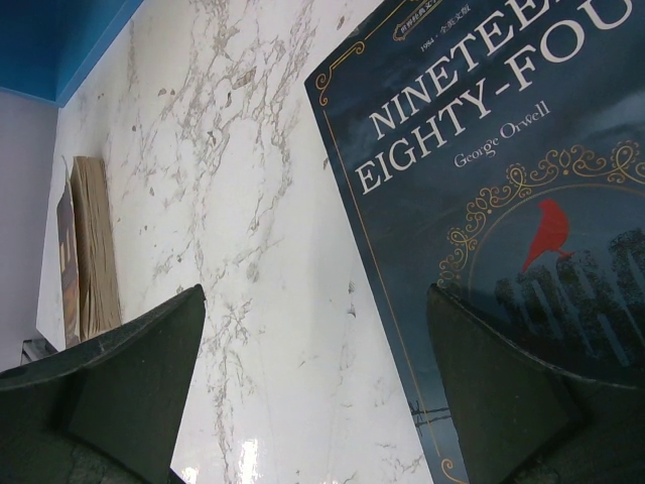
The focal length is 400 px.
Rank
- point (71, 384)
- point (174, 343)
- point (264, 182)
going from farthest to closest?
point (264, 182), point (174, 343), point (71, 384)

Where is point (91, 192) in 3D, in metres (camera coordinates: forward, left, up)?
(0.427, 0.250, 0.056)

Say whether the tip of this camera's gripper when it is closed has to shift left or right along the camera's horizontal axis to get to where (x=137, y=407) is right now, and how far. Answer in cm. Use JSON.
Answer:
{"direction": "left", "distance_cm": 4.2}

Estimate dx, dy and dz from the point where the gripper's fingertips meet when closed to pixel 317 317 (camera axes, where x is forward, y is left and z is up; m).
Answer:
(0.067, -0.001, -0.020)

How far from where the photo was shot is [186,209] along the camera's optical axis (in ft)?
1.039

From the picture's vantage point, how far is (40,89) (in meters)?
0.563

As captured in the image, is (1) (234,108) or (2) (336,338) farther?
(1) (234,108)

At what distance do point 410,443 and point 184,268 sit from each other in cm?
21.4

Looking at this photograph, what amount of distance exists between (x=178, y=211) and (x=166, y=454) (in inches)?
9.50

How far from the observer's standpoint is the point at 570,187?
12.4cm

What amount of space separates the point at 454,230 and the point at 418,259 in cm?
1.9

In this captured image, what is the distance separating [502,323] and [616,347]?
0.040 meters

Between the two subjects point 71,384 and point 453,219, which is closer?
point 71,384

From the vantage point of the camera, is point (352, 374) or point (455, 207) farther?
point (352, 374)

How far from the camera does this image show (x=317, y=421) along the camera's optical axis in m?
0.211

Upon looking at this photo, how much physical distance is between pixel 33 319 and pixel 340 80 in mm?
683

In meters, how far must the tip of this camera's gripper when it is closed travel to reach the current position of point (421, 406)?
0.062

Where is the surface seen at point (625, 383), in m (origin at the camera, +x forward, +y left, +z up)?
(0.061, -0.048, -0.022)

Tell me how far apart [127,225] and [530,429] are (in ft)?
1.301

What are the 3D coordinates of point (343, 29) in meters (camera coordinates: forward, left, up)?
(0.217, -0.013, 0.118)

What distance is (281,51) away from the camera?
25.1 cm

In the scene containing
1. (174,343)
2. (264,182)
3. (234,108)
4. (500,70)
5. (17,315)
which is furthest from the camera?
(17,315)

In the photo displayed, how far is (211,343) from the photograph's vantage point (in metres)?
0.282

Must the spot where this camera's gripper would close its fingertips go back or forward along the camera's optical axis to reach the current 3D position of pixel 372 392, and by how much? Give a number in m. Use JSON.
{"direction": "forward", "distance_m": 0.040}

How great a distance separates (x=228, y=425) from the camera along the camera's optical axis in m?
0.263

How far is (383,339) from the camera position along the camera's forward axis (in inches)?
7.37

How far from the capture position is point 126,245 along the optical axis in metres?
0.391
